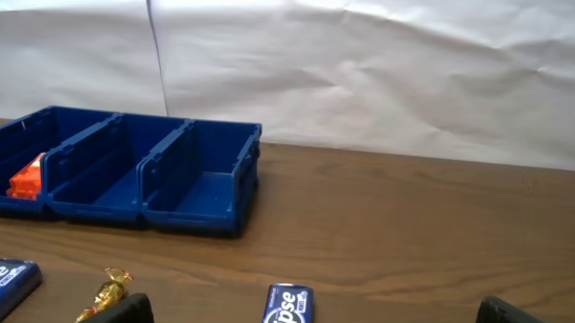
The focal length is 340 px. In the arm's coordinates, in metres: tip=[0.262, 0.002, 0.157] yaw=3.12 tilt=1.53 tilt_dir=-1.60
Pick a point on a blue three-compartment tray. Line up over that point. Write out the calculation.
Blue three-compartment tray: at (141, 171)
Going straight down, the gripper lands: below the image
Offset right in the image ≈ -0.176 m
Offset up in the image ≈ 0.234 m
Image right, in the arm's axes = (cos(yaw), sin(yaw)) = (cos(3.12), sin(3.12)) = (-1.000, 0.022)
Image up, in the arm's axes = (-sin(yaw), cos(yaw)) = (-0.022, -1.000)
Move = offset right × image right + offset up × image up = -0.176 × (-1.000, 0.022) + 0.234 × (-0.022, -1.000) = (0.171, -0.238) m
Goal = tip + move = (0.262, 0.002) + (0.171, -0.238) = (0.433, -0.236) m
Length of the move = √(0.171² + (-0.238)²) = 0.293 m
Lined up before the move (within 0.02 m)? 0.293 ≥ 0.02, so no
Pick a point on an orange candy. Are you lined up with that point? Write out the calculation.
Orange candy: at (26, 175)
Going straight down, the gripper lands: below the image
Offset right in the image ≈ -0.325 m
Offset up in the image ≈ 0.263 m
Image right, in the arm's axes = (cos(yaw), sin(yaw)) = (cos(3.12), sin(3.12)) = (-1.000, 0.022)
Image up, in the arm's axes = (-sin(yaw), cos(yaw)) = (-0.022, -1.000)
Move = offset right × image right + offset up × image up = -0.325 × (-1.000, 0.022) + 0.263 × (-0.022, -1.000) = (0.319, -0.270) m
Goal = tip + move = (0.262, 0.002) + (0.319, -0.270) = (0.581, -0.268) m
Length of the move = √(0.319² + (-0.270)²) = 0.418 m
Lined up (within 0.02 m)? 0.418 ≥ 0.02, so no
